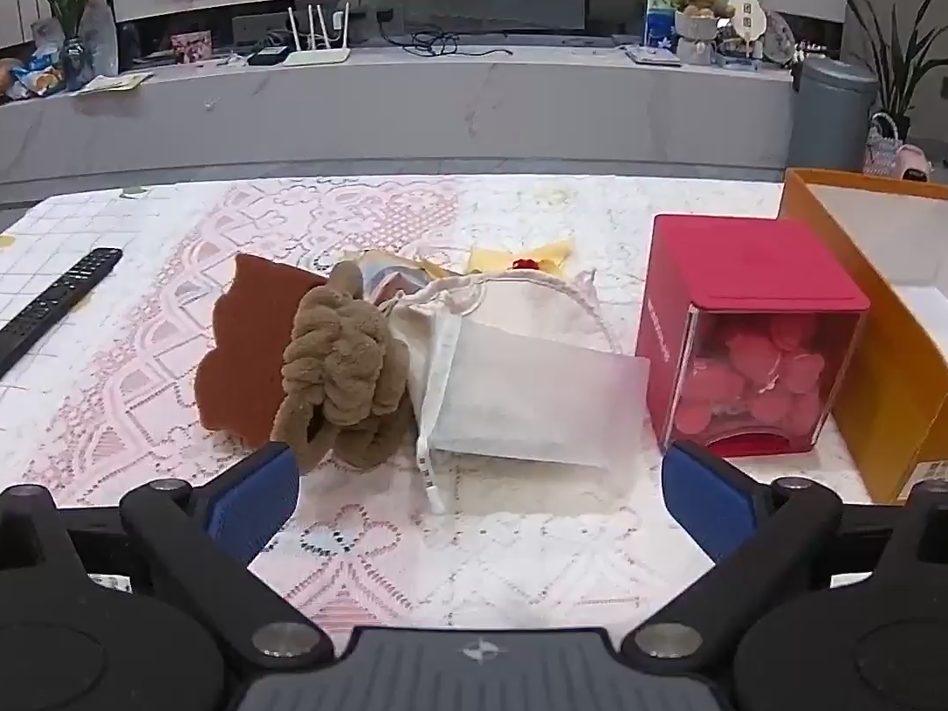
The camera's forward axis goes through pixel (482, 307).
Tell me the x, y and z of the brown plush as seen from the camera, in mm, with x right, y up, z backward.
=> -69, -38, -316
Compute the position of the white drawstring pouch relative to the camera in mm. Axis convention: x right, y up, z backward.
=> 23, -56, -368
